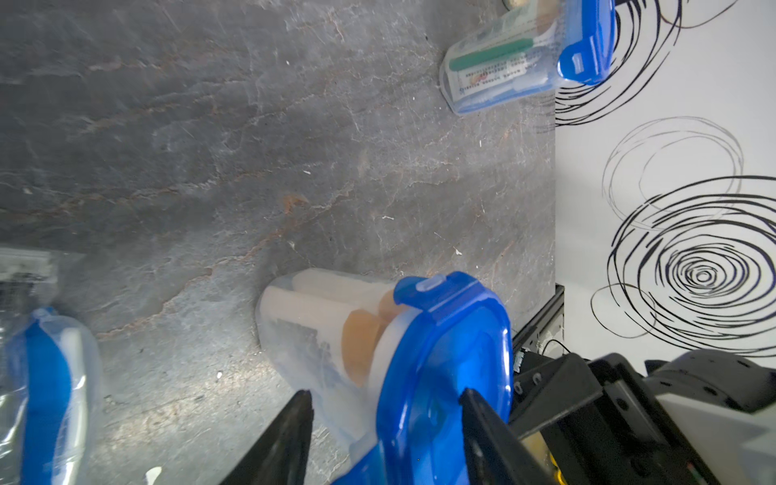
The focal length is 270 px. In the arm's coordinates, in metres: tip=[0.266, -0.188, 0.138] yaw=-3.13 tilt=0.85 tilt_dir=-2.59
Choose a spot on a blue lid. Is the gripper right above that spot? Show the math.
Blue lid: pixel (445, 357)
Going straight down, the gripper lands at: (385, 398)
Offset right in the picture ≈ 0.015 m
Offset up in the picture ≈ 0.015 m
Picture right, in the arm's axes = (cos(yaw), sin(yaw)) = (cos(-3.13), sin(-3.13)) = (-1.000, -0.012)
Picture up, in the arm's axes = (-sin(yaw), cos(yaw)) = (0.012, -1.000)
Move = offset right × picture right + offset up × picture up = 0.015 × (-1.000, -0.012) + 0.015 × (0.012, -1.000) = (-0.015, -0.015) m
Target = tip + move = (0.266, -0.188) + (-0.015, -0.015) = (0.251, -0.203) m
Length of the move = √((-0.015)² + (-0.015)²) = 0.021 m
Lined up (within 0.02 m)? 0.021 ≥ 0.02, so no
